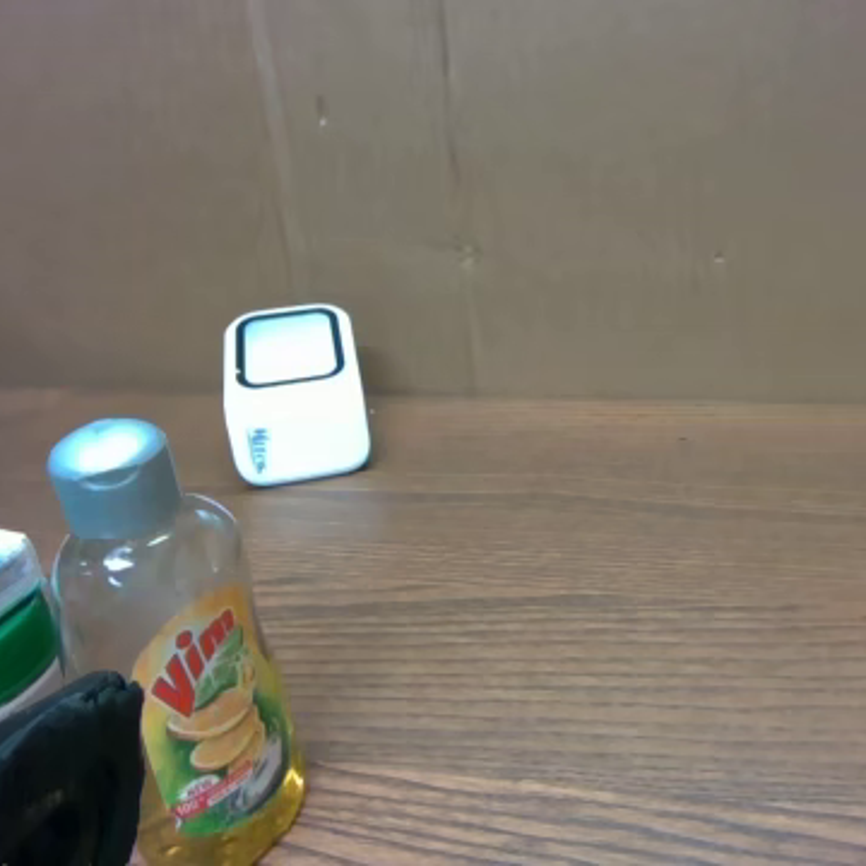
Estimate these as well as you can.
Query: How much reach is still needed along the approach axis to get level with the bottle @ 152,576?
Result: The bottle @ 152,576: 119 millimeters.
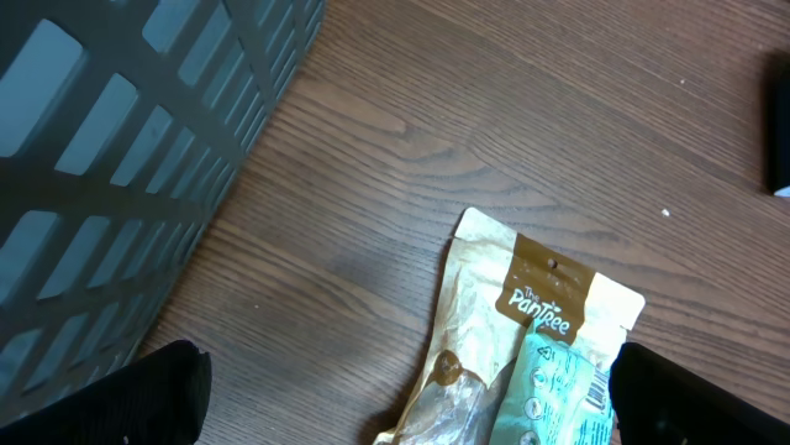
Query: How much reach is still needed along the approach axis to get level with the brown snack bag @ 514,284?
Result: The brown snack bag @ 514,284: 163 millimeters.
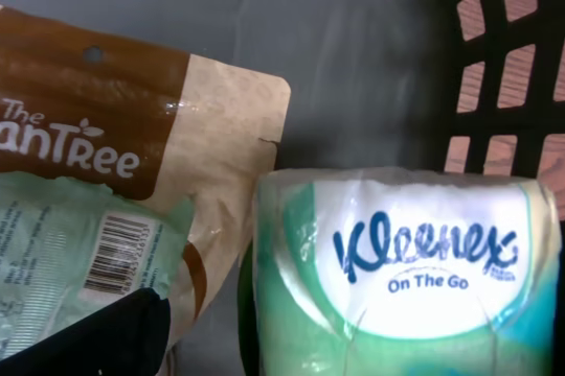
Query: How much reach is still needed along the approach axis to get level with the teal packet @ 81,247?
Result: The teal packet @ 81,247: 18 millimeters.
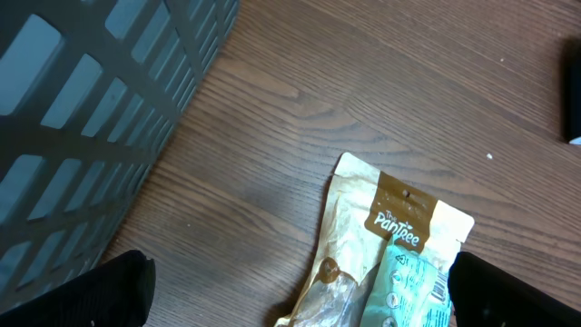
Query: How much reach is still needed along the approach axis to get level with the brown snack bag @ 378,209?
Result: The brown snack bag @ 378,209: 163 millimeters.
